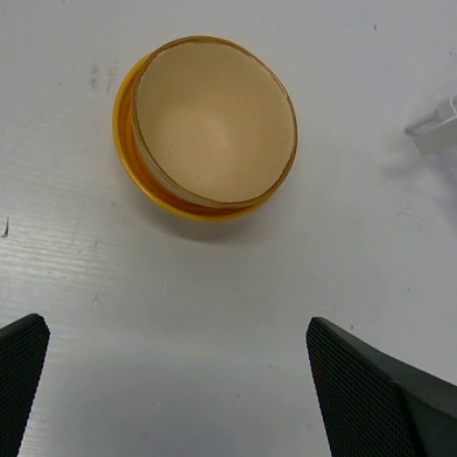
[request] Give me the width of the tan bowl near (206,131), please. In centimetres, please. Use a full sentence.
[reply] The span of the tan bowl near (206,131) from edge to edge is 11.4 centimetres.
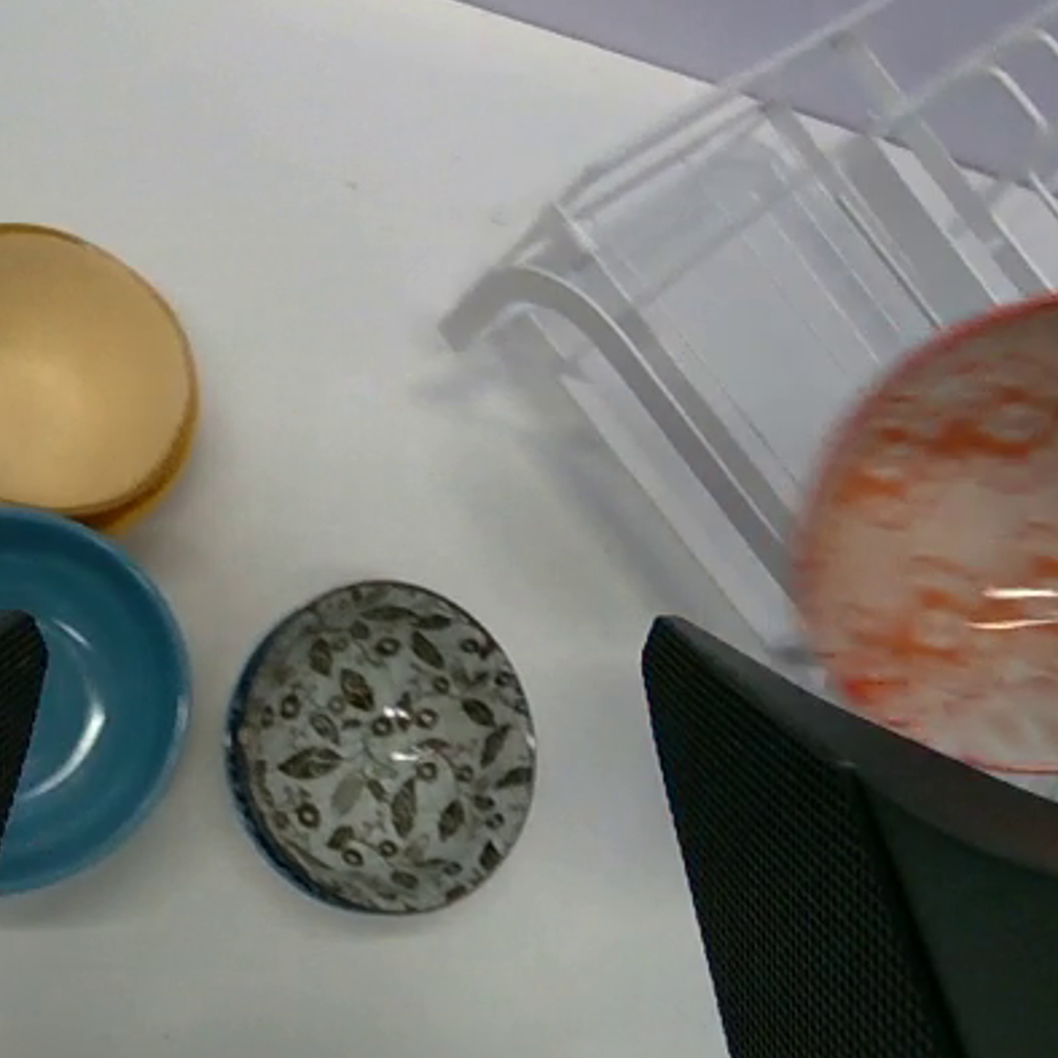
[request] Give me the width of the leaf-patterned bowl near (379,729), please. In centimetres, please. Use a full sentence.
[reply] The span of the leaf-patterned bowl near (379,729) from edge to edge is 11.6 centimetres.
